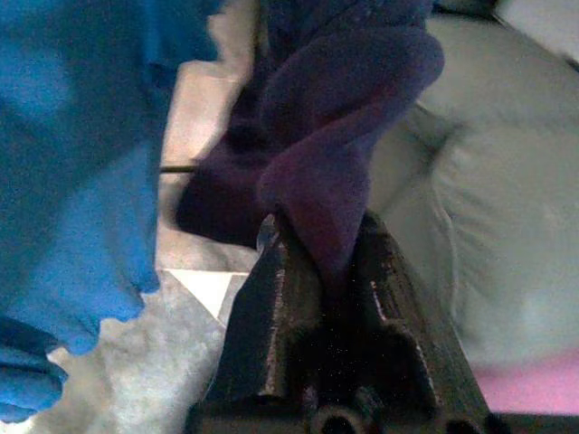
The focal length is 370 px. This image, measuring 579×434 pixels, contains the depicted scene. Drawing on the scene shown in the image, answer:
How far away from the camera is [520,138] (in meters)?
0.366

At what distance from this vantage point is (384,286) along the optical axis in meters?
0.060

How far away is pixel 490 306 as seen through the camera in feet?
1.178

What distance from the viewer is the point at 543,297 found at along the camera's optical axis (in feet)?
1.204

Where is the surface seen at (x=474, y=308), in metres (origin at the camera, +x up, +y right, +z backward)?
(-0.096, 0.185, -0.364)

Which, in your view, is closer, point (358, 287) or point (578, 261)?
point (358, 287)

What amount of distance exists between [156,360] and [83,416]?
0.136 meters

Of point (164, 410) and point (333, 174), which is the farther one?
point (164, 410)

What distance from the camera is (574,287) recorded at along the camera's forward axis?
38.0 centimetres

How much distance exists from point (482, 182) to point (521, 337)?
0.554ft

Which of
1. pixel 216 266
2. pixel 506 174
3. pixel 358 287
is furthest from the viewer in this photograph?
pixel 216 266

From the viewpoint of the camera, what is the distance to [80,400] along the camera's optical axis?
24.69 inches

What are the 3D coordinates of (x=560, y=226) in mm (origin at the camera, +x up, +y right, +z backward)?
(-14, 255, -343)

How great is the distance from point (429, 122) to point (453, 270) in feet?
0.537

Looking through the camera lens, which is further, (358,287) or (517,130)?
(517,130)

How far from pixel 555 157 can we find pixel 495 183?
71mm

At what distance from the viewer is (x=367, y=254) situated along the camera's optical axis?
65 mm

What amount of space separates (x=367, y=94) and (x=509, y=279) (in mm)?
342

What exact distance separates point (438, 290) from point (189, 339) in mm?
505

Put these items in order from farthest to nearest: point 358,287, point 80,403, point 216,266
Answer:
point 216,266 > point 80,403 > point 358,287

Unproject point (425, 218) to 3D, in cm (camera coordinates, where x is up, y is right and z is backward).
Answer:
(-0.7, 14.9, -39.8)

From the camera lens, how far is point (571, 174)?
1.167ft

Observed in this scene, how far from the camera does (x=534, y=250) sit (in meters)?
0.340
